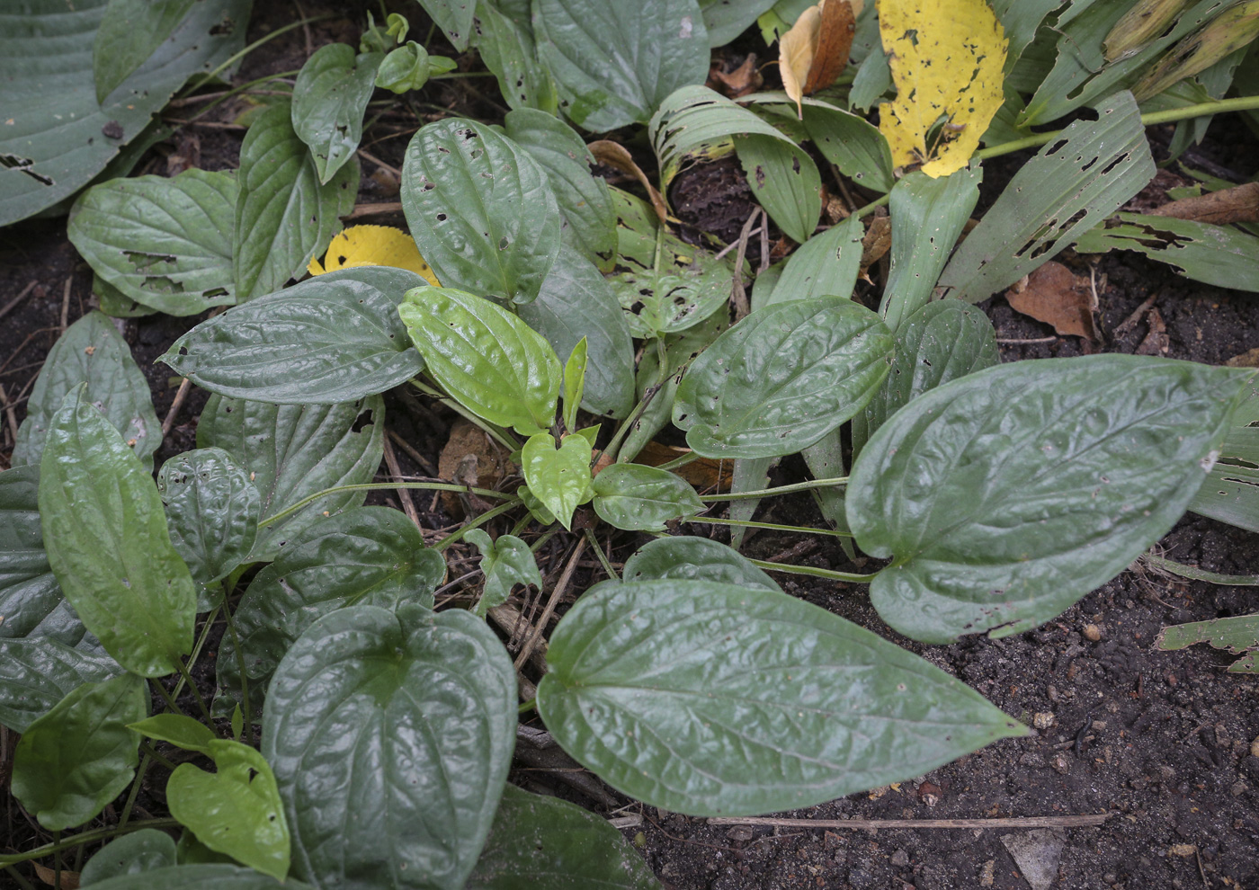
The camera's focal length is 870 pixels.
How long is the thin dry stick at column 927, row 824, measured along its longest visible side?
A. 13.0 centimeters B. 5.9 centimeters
A. 13.0 centimeters

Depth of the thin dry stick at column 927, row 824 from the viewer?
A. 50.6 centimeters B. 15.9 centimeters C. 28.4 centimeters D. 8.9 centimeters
C. 28.4 centimeters

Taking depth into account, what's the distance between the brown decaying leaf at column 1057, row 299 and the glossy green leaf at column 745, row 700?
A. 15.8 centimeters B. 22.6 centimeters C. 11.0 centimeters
B. 22.6 centimeters

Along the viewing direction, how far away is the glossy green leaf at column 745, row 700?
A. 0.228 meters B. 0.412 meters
A. 0.228 meters

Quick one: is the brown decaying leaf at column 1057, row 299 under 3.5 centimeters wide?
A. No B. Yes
B. Yes

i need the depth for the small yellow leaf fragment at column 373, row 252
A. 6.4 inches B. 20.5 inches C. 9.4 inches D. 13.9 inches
D. 13.9 inches

